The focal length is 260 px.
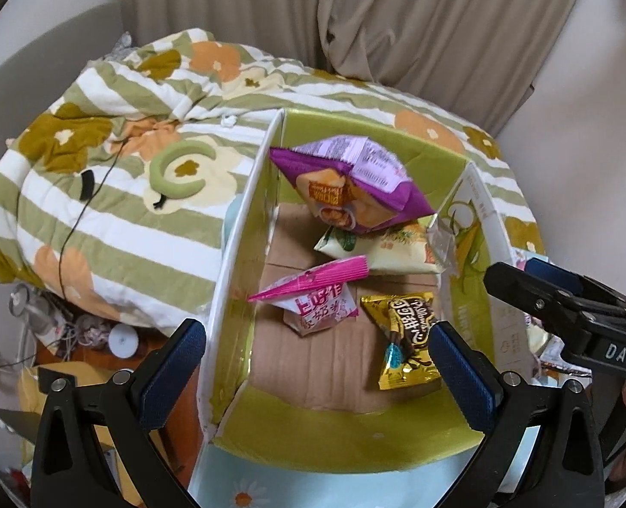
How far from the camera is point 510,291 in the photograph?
10.9 centimetres

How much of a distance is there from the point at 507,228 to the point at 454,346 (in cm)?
87.5

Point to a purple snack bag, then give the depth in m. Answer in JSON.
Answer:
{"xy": [353, 182], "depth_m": 0.198}

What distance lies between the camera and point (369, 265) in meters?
0.261

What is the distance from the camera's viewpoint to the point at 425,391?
25.0cm

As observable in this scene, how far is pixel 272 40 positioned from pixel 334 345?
130.9 cm

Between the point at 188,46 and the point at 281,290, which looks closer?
the point at 281,290

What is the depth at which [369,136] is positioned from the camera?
27.9 cm

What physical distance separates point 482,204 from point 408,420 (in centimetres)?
25.1

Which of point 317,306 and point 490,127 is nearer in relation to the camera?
point 317,306

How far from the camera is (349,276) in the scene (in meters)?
0.216

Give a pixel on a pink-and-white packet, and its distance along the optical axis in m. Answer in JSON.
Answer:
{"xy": [314, 298], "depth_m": 0.217}

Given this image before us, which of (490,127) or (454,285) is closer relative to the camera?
(454,285)

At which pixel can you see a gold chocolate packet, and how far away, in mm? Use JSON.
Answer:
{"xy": [404, 341], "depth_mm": 227}

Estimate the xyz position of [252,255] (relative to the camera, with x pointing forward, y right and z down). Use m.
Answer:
(0.219, -0.051, 0.002)

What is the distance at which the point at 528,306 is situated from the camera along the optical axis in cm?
9.7

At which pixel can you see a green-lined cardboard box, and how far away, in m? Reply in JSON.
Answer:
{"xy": [318, 439], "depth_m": 0.152}

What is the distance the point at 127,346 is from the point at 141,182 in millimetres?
576

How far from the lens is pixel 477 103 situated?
106.7 cm

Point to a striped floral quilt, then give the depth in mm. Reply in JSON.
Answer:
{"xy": [104, 191], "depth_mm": 487}

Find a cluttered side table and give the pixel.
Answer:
[82, 337]

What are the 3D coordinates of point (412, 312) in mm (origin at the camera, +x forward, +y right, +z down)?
(244, 98, 59)

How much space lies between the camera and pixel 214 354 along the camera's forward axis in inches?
5.28
